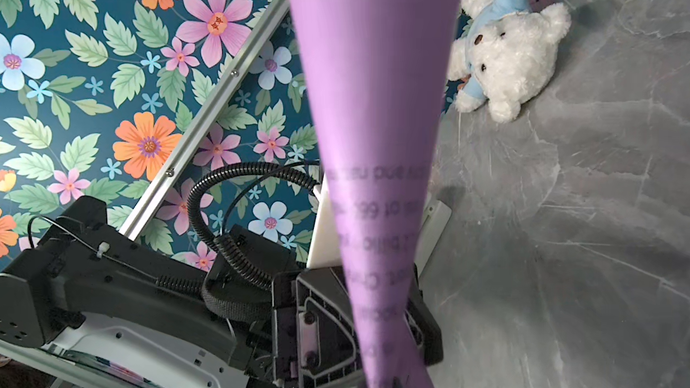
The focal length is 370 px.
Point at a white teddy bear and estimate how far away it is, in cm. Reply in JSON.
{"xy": [505, 50], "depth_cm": 49.1}
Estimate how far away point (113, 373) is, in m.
0.674
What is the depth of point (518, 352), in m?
0.337
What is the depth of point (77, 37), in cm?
62.2
